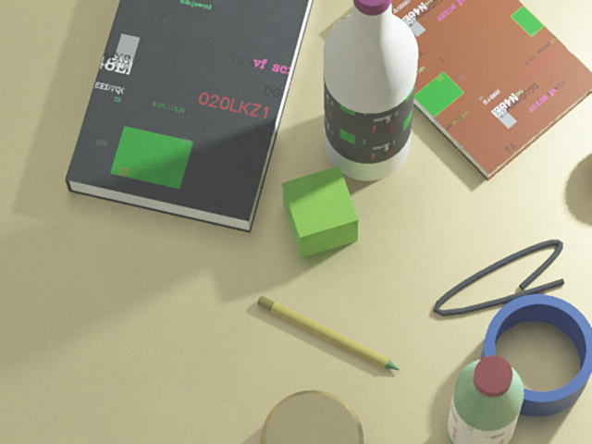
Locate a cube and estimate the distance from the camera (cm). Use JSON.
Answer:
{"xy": [320, 211], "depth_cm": 177.7}

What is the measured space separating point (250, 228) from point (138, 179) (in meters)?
0.106

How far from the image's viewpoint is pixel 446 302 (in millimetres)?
1802

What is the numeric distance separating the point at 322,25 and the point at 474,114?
0.541 feet

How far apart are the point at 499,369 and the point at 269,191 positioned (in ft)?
1.072

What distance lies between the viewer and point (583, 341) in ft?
5.739

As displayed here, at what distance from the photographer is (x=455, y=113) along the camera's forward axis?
1844 millimetres

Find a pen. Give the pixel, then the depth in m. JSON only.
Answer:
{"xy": [326, 333], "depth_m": 1.784}

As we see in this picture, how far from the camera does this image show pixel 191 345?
5.881ft

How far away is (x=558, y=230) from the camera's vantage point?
182.2 cm

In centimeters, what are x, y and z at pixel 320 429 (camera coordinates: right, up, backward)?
(2.0, -17.2, -172.9)

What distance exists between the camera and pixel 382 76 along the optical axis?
165.4 centimetres

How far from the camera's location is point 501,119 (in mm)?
1841

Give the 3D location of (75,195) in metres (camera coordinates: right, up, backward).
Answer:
(-0.194, 0.023, -1.842)

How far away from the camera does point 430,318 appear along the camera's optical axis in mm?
1797

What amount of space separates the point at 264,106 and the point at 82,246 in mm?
200
